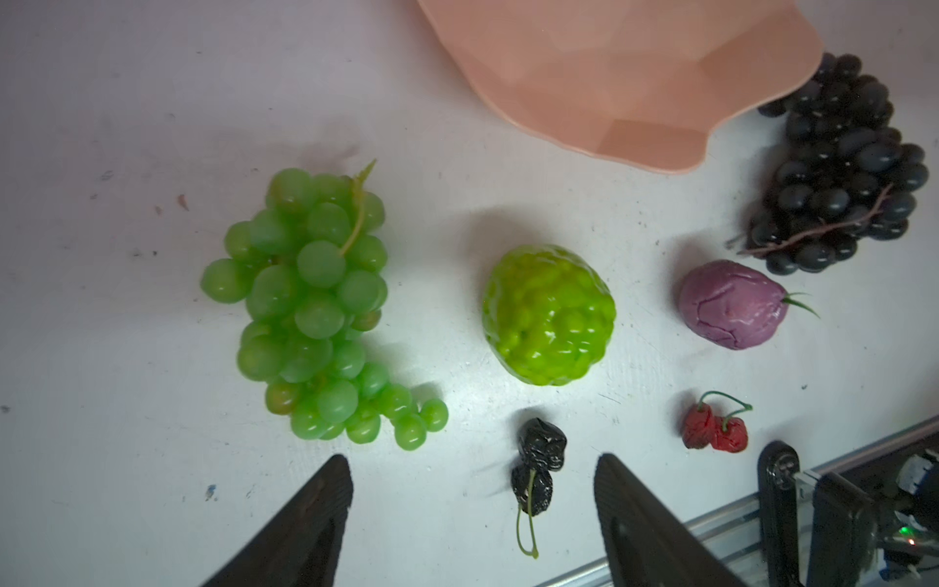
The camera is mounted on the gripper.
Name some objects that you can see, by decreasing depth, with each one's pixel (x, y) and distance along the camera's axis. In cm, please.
- red cherry: [730, 435], 24.6 cm
- red cherry: [700, 426], 24.0 cm
- black grape bunch: [848, 176], 22.3 cm
- black shriveled cherry: [542, 492], 21.8 cm
- black grape bunch: [542, 445], 21.5 cm
- black shriveled cherry: [542, 445], 21.5 cm
- purple fruit: [731, 305], 20.8 cm
- green bumpy fruit: [548, 317], 15.7 cm
- green grape bunch: [306, 269], 13.1 cm

